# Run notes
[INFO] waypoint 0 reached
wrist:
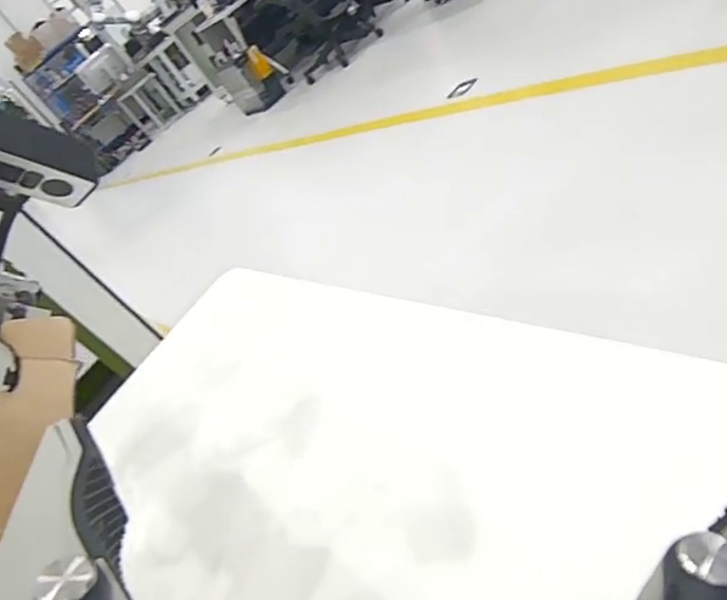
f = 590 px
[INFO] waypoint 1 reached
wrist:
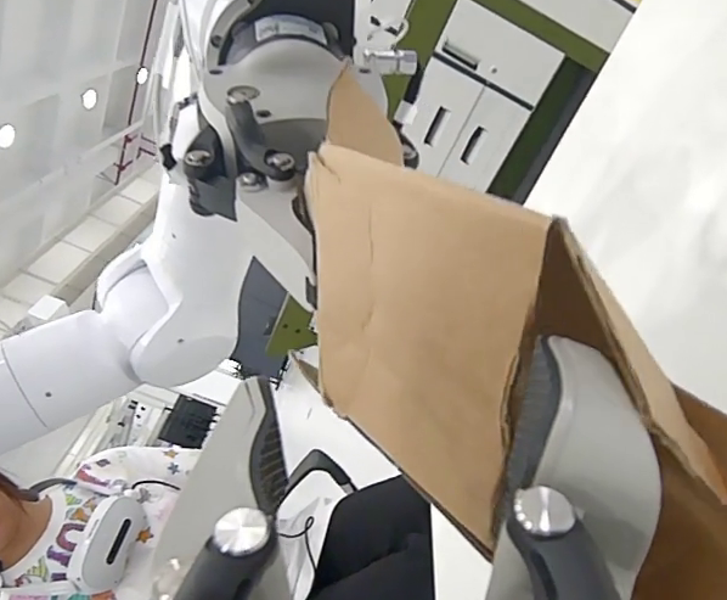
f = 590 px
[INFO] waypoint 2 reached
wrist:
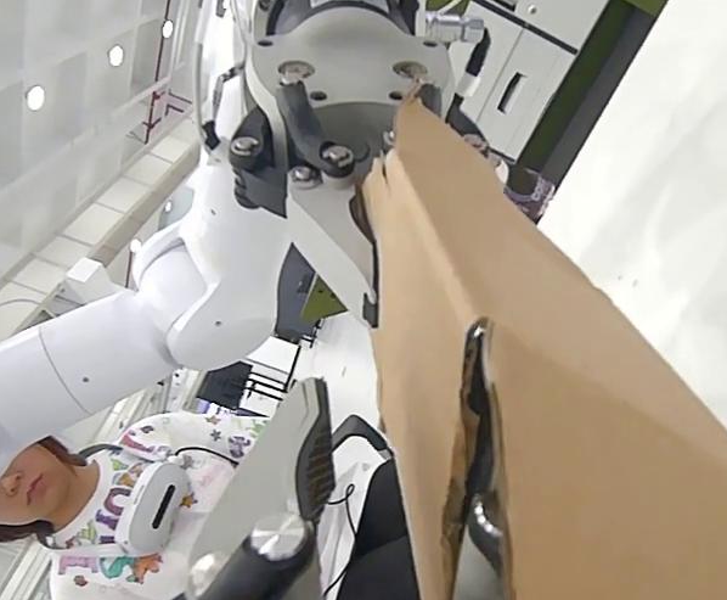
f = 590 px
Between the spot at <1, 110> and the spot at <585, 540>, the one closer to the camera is the spot at <585, 540>.
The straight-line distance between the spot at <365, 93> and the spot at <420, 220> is 97 millimetres.
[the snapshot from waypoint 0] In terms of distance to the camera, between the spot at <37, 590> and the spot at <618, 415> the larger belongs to the spot at <618, 415>.
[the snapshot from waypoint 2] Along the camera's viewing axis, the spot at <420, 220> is 110 millimetres out.
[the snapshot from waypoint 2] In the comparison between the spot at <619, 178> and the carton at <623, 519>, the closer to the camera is the carton at <623, 519>.
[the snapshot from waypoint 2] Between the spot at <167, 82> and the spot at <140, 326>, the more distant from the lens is the spot at <167, 82>.
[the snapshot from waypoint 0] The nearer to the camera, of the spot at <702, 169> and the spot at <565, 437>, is the spot at <565, 437>.
